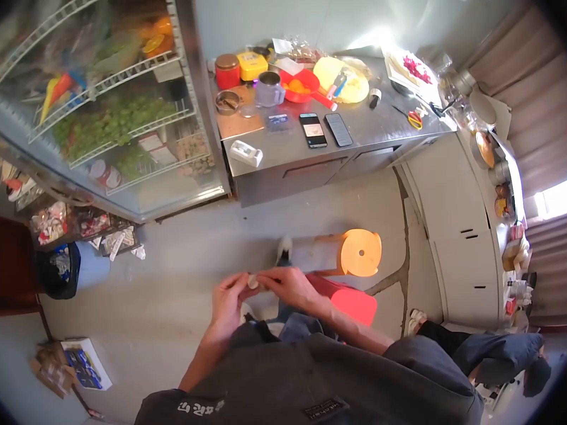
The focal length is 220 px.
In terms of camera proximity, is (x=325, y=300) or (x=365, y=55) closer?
(x=325, y=300)

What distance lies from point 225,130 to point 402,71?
92.5 centimetres

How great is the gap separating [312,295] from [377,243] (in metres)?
0.867

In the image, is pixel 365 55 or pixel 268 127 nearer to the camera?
pixel 268 127

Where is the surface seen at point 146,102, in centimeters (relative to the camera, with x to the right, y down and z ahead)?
(-40.0, -32.3, 48.6)

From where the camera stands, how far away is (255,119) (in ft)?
2.621

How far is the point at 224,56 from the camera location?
68.1 centimetres

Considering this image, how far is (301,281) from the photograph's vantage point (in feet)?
1.429

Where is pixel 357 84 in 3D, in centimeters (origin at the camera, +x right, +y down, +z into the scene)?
(37.1, -62.3, 89.3)

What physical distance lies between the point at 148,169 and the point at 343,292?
1.078 metres

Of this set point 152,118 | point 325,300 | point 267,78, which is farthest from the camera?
point 267,78

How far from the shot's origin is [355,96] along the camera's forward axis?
2.903 feet

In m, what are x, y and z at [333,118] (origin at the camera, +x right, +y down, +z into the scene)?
(0.215, -0.395, 0.846)

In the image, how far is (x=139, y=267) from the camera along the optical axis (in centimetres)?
126.1

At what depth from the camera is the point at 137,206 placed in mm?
1051

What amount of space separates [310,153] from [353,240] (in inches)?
21.89

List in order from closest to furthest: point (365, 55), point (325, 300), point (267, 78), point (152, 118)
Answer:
point (325, 300) → point (152, 118) → point (267, 78) → point (365, 55)

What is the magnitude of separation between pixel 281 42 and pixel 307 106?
1.130 ft

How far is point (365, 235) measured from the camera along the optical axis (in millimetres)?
1131

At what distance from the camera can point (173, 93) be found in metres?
1.237

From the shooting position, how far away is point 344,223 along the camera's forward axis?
1689 mm

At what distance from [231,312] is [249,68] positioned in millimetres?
884

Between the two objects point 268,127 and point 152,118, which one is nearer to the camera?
point 152,118
